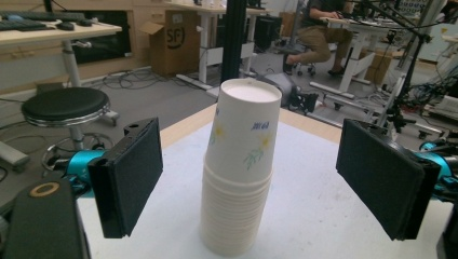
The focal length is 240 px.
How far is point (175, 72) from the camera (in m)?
2.534
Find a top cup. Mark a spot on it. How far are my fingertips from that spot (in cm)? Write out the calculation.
Where the fingertips would meet: pixel (249, 145), depth ≈ 11.4 cm
Top cup: pixel (239, 155), depth ≈ 20.5 cm
Forward = object depth - fingertip depth = 20.5 - 11.4 = 9.1 cm
Right of the fingertips ≈ -0.1 cm
Down from the fingertips ≈ 1.6 cm
Distance = √(forward² + right² + down²) = √(9.1² + (-0.1)² + 1.6²) = 9.2 cm
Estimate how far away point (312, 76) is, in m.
3.026
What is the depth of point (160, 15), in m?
2.611
